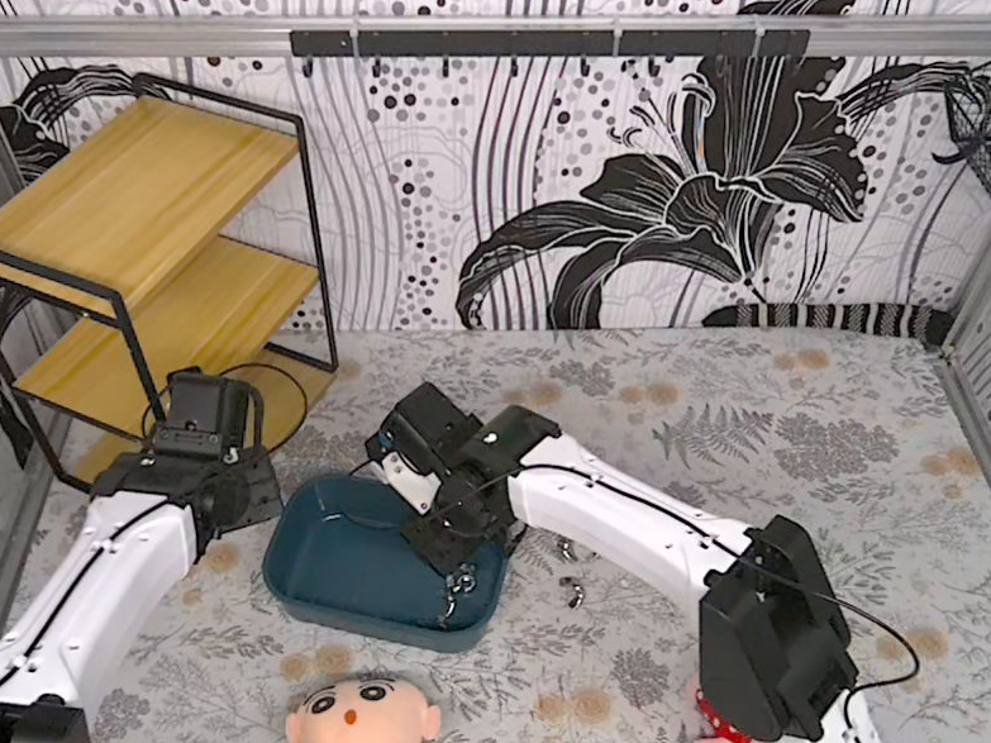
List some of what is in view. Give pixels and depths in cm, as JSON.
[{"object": "wooden shelf black metal frame", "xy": [142, 252], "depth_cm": 82.7}, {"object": "boy plush doll striped shirt", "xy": [363, 734], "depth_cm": 81.6}, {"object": "pile of silver wing nuts", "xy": [460, 584], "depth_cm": 98.7}]
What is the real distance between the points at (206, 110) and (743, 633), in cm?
73.6
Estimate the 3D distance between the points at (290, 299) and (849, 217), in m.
0.686
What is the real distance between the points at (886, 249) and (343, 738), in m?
0.897
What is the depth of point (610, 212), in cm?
112.6
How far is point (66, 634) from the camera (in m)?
0.494
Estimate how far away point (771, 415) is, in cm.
114.9
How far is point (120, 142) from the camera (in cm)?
94.0
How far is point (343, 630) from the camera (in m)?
0.952
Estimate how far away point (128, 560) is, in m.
0.555
